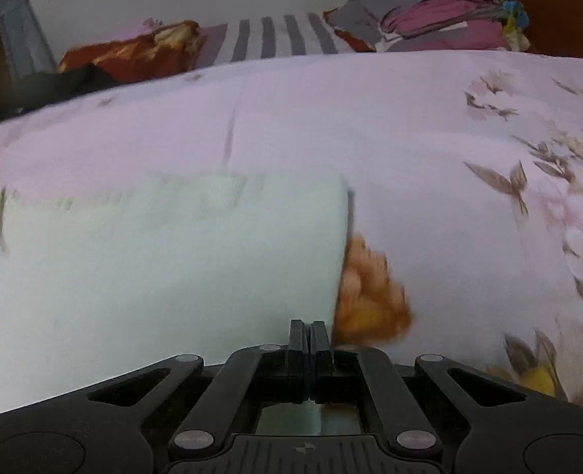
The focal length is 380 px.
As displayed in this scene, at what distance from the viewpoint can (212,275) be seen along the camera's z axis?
18.6cm

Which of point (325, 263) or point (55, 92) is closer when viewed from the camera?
point (325, 263)

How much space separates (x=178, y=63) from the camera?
976 millimetres

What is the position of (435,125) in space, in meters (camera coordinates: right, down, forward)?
(0.113, -0.088, 0.274)

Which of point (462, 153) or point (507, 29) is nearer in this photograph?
point (462, 153)

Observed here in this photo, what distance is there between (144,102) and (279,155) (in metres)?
0.183

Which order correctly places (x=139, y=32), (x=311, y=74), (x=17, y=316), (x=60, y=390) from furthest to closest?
(x=139, y=32) → (x=311, y=74) → (x=17, y=316) → (x=60, y=390)

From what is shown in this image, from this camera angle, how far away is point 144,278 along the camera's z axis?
0.618 ft

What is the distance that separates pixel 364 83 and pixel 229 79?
0.133 metres

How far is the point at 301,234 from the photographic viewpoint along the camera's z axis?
0.656 feet

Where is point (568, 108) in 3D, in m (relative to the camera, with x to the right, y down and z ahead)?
(0.275, -0.130, 0.288)

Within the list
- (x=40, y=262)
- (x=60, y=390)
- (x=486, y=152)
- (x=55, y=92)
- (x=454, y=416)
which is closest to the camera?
(x=454, y=416)

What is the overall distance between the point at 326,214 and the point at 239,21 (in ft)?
5.337

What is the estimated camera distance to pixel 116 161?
0.273m

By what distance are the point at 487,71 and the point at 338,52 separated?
0.854 m

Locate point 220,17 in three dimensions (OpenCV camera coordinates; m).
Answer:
(-0.333, -1.006, 1.514)

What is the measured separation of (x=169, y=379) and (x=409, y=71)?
0.355 m

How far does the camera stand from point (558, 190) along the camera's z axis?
8.47 inches

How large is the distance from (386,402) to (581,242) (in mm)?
201

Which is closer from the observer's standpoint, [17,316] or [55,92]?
[17,316]

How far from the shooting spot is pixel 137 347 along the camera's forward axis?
160 millimetres

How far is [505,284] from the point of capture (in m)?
0.175

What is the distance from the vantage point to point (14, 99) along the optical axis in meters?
0.831
